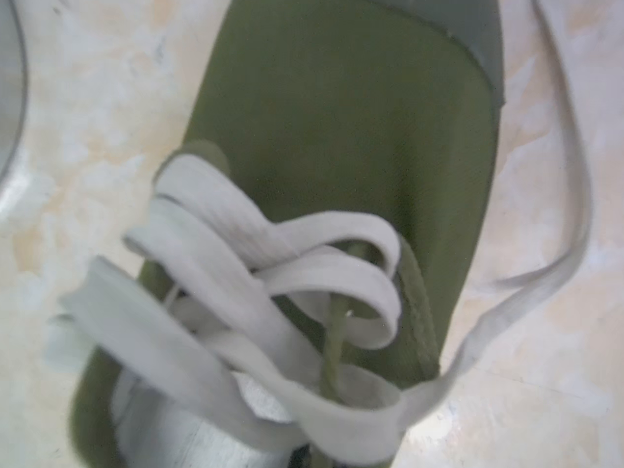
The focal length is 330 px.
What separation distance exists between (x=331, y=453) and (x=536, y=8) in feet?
0.543

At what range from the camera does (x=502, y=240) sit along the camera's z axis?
0.138m

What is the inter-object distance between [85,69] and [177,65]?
39mm

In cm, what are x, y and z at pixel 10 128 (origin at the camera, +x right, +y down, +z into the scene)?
(-12.1, -3.9, 13.6)

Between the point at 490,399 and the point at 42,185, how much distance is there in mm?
214

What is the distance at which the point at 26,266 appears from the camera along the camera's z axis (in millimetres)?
148

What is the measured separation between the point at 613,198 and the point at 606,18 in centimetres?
6.7

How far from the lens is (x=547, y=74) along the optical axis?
0.134 metres

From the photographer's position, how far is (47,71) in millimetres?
143

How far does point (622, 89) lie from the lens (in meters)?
0.133

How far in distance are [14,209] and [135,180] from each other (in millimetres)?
55

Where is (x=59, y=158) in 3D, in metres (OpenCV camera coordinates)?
(-0.108, -0.030, 0.145)

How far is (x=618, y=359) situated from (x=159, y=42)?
0.760ft

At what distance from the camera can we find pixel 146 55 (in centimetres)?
14.1

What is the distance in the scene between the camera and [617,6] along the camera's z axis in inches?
5.19

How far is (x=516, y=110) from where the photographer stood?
0.135m

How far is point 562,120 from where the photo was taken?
0.135m

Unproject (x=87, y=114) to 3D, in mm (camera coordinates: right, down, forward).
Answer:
(-94, -46, 143)
